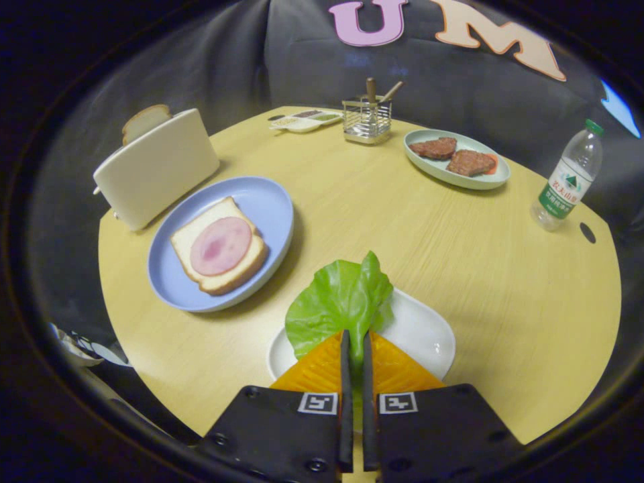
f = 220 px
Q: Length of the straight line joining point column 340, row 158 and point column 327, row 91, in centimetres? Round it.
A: about 53 cm
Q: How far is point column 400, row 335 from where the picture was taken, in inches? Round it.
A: about 7 in
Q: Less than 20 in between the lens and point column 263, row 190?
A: yes
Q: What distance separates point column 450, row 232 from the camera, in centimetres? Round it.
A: about 24 cm
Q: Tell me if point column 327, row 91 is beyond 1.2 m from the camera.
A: no
